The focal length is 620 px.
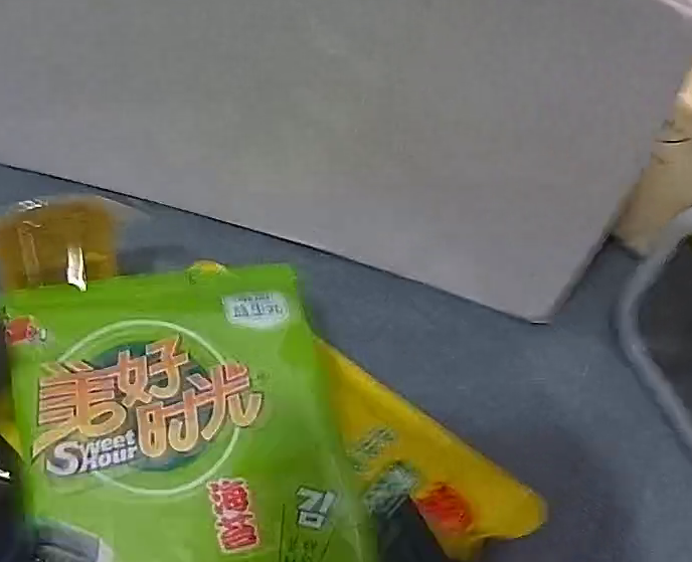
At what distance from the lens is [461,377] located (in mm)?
188

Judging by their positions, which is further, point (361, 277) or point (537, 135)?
point (361, 277)

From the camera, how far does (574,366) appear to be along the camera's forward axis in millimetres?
201

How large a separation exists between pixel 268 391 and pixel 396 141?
0.262ft

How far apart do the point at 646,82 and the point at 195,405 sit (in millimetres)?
133

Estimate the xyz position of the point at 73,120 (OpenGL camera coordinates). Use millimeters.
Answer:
(-88, 56, -189)

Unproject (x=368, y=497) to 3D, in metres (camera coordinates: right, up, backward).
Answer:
(0.006, -0.048, -0.133)

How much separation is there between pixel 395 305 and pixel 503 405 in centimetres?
4.7

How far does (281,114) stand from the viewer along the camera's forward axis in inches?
6.79

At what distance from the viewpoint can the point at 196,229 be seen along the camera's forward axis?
0.206m

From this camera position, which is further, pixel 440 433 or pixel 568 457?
pixel 568 457

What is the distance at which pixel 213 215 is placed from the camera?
20.8 centimetres

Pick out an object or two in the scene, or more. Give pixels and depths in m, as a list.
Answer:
- yellow packet (428, 469): 0.145 m
- green seaweed packet (207, 559): 0.103 m

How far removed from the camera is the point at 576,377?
0.649 ft

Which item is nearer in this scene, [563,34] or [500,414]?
[563,34]

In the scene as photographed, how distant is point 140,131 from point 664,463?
20.4 cm

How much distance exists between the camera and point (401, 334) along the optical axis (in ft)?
0.636

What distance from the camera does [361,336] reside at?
0.190m
